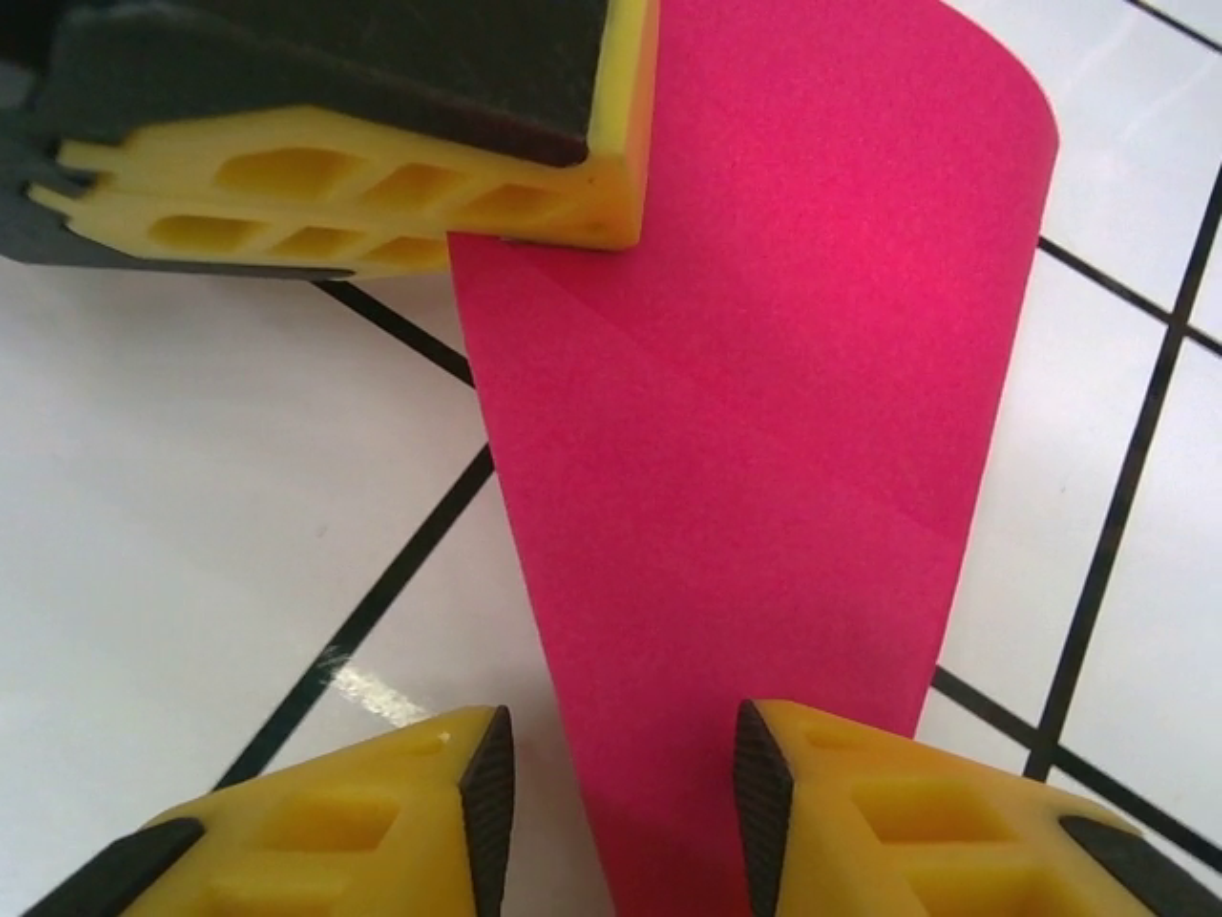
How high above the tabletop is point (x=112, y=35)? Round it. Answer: 8 cm
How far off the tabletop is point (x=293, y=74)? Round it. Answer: 8 cm
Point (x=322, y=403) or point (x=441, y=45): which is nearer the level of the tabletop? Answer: Point (x=322, y=403)
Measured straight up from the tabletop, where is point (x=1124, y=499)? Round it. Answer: 0 cm
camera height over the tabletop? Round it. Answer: 11 cm
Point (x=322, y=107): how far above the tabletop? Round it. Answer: 8 cm
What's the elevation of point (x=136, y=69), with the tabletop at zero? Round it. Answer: 8 cm
